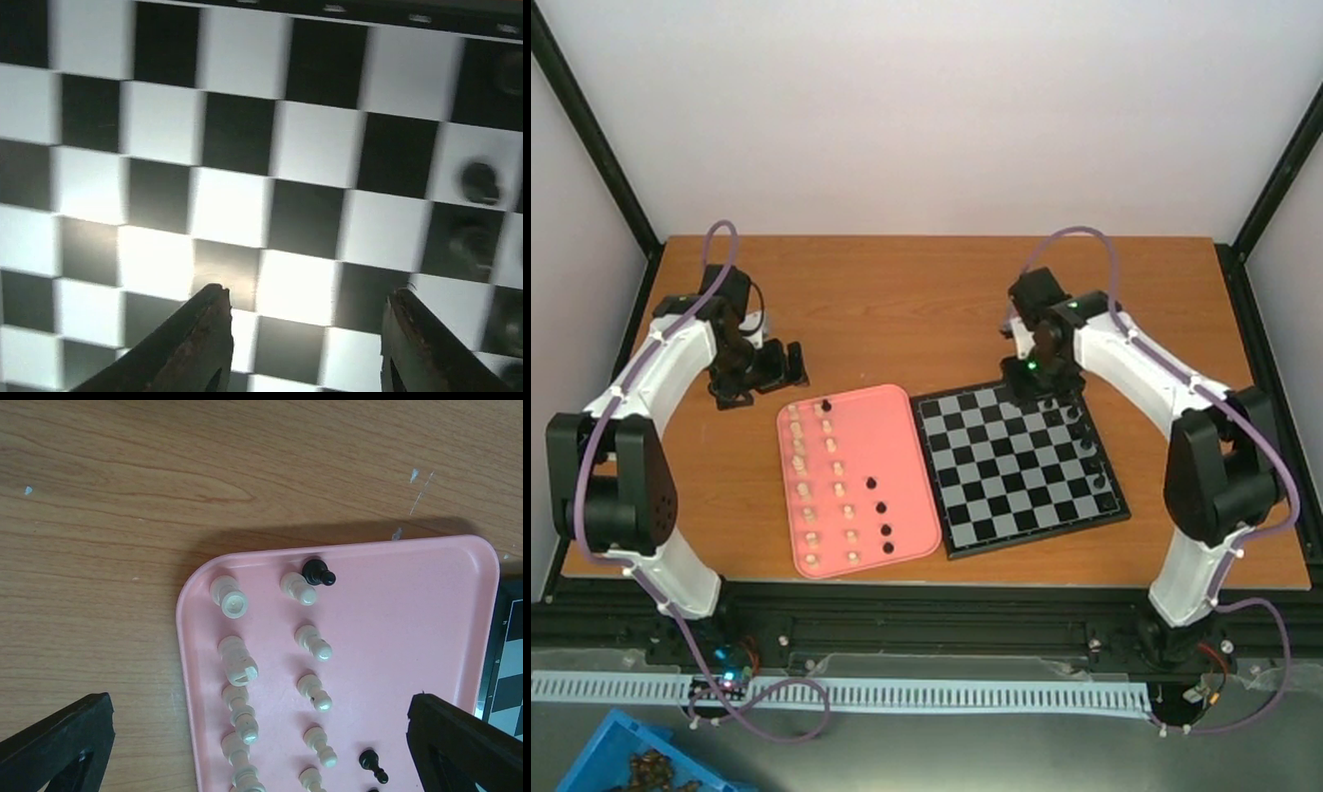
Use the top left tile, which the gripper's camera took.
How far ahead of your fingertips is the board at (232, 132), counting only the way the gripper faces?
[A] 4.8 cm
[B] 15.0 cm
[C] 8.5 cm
[C] 8.5 cm

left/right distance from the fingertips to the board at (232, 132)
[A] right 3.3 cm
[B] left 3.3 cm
[B] left 3.3 cm

